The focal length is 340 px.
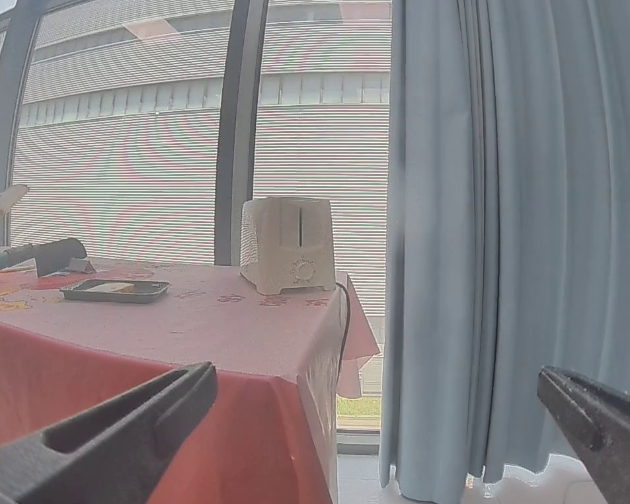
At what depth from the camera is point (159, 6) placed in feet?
4.21

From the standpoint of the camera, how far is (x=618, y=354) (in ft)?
2.85

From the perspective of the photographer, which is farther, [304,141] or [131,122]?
[131,122]

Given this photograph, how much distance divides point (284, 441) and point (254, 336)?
13.5cm

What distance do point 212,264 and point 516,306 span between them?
1.06m

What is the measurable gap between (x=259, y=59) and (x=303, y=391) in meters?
1.24

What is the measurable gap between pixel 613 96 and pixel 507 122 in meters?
0.42

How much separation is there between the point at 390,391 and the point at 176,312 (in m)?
0.74

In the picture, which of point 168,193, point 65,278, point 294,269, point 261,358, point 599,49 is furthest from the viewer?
point 168,193

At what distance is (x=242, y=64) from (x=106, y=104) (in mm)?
720

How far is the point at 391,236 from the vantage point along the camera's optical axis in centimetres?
95.9

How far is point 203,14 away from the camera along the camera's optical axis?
123.9 centimetres

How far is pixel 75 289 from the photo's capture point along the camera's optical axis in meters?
0.52

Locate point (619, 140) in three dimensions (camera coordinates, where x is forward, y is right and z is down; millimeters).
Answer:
(792, 959, -333)

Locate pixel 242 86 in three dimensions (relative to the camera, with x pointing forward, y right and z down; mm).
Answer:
(1145, -275, -576)

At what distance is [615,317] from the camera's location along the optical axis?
0.86 metres

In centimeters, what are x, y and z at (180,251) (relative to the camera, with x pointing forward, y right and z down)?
(134.3, -52.4, 0.6)

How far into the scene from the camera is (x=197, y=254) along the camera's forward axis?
4.353 feet

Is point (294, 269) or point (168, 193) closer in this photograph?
point (294, 269)

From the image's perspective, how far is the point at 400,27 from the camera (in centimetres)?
89.7

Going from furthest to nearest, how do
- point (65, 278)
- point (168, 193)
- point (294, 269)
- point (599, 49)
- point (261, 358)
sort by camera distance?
point (168, 193), point (599, 49), point (65, 278), point (294, 269), point (261, 358)

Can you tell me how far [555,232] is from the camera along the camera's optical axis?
2.847ft
